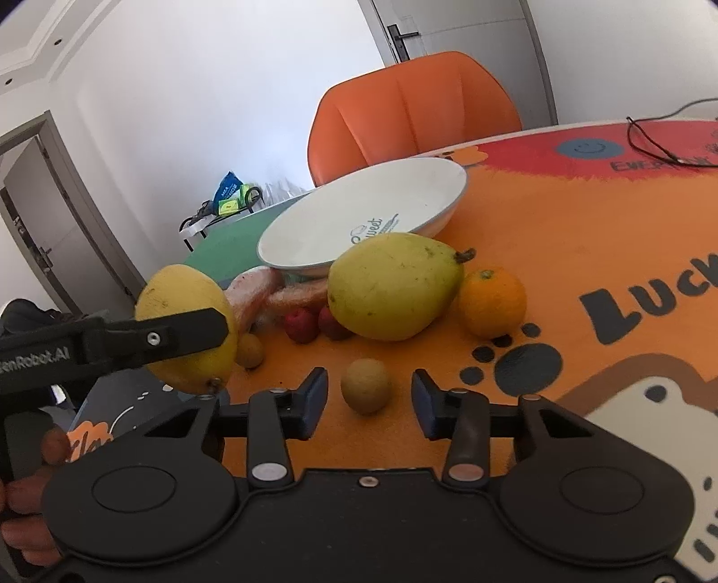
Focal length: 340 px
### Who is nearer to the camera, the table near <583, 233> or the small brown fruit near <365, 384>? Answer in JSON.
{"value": "small brown fruit"}

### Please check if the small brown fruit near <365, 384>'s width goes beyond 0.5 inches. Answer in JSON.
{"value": true}

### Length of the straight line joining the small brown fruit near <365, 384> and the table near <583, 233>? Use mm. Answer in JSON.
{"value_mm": 195}

